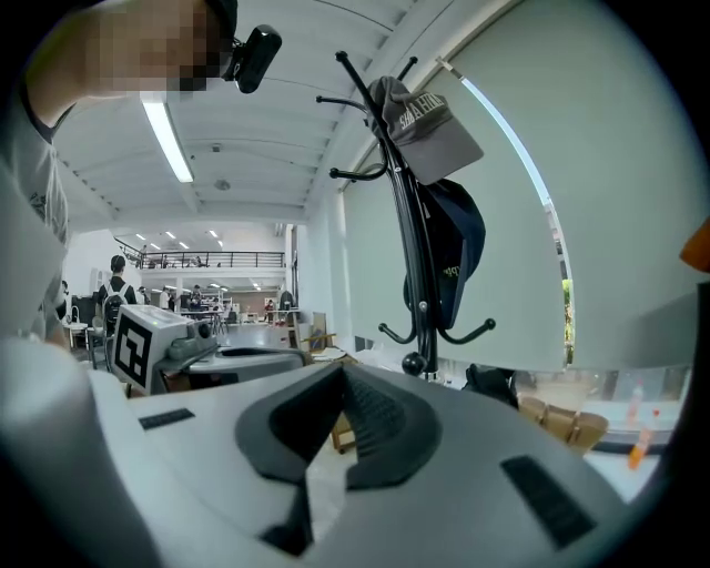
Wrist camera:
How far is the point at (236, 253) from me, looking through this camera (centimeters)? About 300 cm
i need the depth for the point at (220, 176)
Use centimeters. About 177 cm
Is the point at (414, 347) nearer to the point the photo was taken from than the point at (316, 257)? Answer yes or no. Yes
